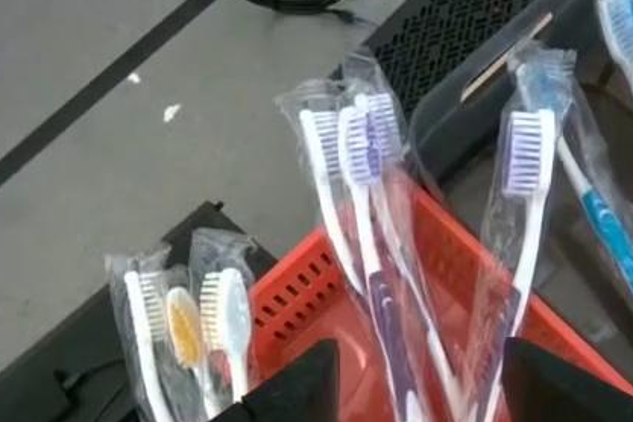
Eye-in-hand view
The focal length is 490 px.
- Which is closer, the purple handle near (380, 295) or the toothbrush near (627, 22), to the gripper fingertips? Reply in plain English.
- From the fingertips, the nearer of the purple handle near (380, 295) and the toothbrush near (627, 22) is the purple handle.
